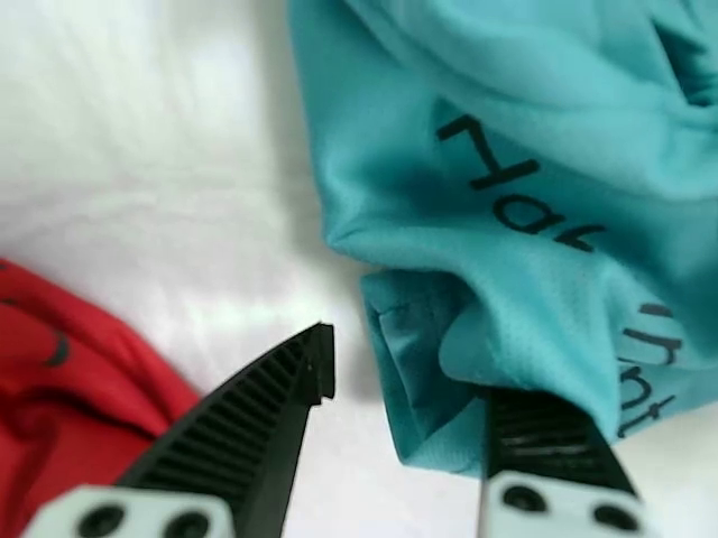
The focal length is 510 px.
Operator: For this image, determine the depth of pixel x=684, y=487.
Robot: 173 mm
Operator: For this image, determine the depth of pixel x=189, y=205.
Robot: 127 mm
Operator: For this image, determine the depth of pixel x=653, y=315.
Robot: 109 mm
